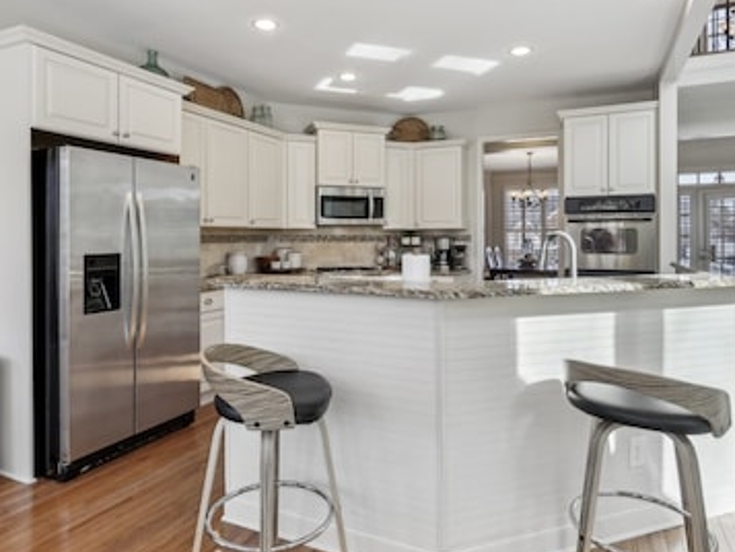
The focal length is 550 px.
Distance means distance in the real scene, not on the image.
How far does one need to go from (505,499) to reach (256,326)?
1.20 meters

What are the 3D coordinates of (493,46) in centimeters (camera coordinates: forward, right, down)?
(394, 92, -169)

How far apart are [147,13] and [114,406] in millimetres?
2376

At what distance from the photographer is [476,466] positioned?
2059 millimetres

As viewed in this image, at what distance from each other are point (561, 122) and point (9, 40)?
174 inches

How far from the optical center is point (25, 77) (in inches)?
109

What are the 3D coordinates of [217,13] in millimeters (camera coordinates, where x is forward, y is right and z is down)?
(3396, -937, -1653)

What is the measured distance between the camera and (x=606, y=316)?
2.19 m

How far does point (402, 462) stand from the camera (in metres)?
2.08

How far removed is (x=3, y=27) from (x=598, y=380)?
3.64m

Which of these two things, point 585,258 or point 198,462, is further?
point 585,258

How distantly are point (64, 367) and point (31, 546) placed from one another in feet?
2.81

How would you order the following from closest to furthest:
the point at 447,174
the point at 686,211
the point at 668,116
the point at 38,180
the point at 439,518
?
the point at 439,518 → the point at 38,180 → the point at 668,116 → the point at 447,174 → the point at 686,211

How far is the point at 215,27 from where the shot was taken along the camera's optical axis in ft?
11.9

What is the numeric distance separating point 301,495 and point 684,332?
1.74 m

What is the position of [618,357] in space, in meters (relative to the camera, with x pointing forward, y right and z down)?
(2.23, 1.01, 0.32)

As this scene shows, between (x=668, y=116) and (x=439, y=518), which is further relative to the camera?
(x=668, y=116)

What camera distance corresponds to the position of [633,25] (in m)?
3.51

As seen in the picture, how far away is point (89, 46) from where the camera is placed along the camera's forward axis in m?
3.67

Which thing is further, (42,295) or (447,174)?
(447,174)

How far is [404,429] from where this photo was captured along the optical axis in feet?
6.79

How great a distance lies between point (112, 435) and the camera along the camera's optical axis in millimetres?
3132

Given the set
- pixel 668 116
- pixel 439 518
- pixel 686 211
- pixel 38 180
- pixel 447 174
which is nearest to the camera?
pixel 439 518
